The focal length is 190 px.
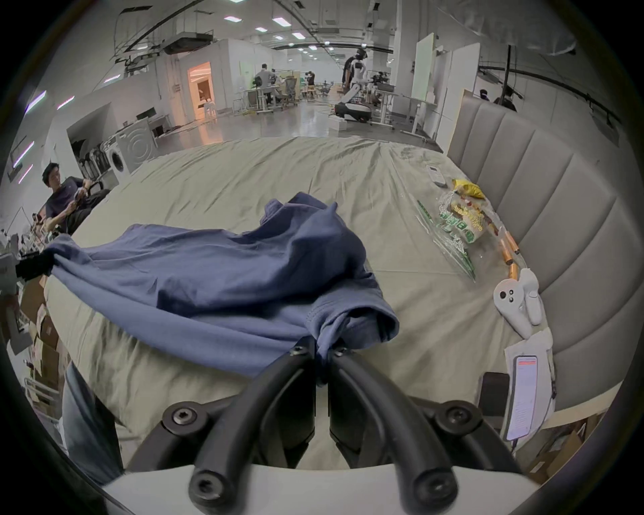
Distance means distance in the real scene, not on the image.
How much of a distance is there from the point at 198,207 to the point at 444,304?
60.0cm

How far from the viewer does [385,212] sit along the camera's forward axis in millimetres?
417

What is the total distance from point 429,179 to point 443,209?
21.6 cm

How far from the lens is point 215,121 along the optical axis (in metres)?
4.057

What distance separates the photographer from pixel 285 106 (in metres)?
4.347

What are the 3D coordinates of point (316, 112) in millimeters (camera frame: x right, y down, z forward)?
(-140, -3444, 3679)

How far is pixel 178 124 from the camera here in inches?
171.21

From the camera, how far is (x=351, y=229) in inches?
14.88

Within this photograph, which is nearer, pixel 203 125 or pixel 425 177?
pixel 425 177

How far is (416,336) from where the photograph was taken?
0.801 ft

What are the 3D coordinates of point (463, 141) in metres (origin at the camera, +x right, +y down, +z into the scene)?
(0.614, -0.506, 0.578)

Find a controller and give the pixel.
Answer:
(518, 305)

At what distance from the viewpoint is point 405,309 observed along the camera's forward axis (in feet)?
0.889

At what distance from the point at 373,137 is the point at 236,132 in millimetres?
2597

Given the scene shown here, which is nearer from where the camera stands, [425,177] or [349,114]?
[425,177]

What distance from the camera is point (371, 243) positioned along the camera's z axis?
0.355 metres

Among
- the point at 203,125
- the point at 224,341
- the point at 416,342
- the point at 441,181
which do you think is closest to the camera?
the point at 224,341

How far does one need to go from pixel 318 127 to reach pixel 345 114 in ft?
2.410
